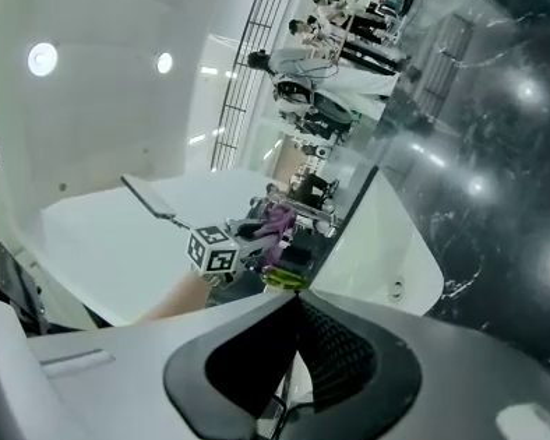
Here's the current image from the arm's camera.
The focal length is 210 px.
pixel (293,57) depth = 1.593 m.
pixel (448,133) distance from lens = 0.164 m.
farther object (pixel (225,294) | pixel (197,274)) = Pixel (225,294).
estimated depth of pixel (274,220) = 0.501 m.
pixel (412,59) z-depth = 0.289 m.
pixel (263,229) z distance from camera = 0.493 m.
pixel (274,220) → pixel (412,59) length = 0.459 m.
